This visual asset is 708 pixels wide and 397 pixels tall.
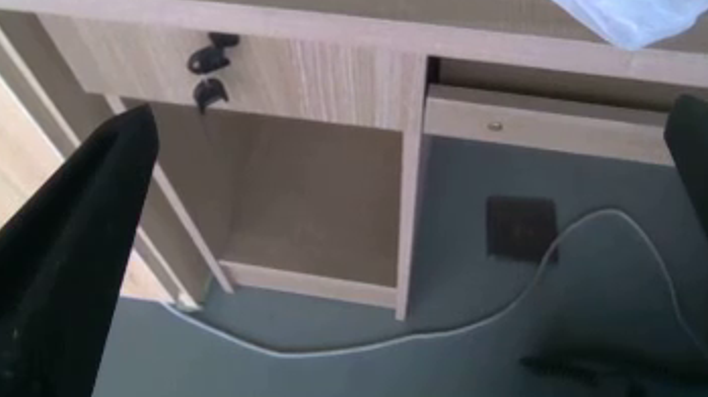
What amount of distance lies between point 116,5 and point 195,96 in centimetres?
8.3

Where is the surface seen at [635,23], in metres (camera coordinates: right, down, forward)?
(0.162, -0.101, 0.375)

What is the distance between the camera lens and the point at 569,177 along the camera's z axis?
1.133 meters

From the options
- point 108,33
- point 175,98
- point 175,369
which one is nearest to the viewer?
point 108,33

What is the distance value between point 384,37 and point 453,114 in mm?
109

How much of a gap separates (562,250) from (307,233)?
0.417 metres

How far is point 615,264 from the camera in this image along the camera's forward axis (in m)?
1.063

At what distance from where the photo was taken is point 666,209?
3.612 ft

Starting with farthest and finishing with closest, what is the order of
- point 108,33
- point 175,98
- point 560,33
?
1. point 175,98
2. point 108,33
3. point 560,33

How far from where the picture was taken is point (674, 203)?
43.87 inches

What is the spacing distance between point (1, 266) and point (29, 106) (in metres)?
0.516

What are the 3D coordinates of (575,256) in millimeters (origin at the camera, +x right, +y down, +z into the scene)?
(352, 90, 1069)

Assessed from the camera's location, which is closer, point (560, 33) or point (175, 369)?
point (560, 33)

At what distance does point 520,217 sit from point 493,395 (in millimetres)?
286

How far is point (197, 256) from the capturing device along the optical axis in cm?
98.4

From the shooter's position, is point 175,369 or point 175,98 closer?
point 175,98

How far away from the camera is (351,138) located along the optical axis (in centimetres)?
103.7

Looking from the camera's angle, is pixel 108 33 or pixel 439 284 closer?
pixel 108 33

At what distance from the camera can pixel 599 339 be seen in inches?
39.86

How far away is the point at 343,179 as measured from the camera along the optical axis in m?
1.002

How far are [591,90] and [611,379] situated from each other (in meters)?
0.642

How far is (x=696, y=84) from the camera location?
1.361 ft

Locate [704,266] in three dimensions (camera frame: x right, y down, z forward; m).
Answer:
(0.554, 0.106, 1.060)
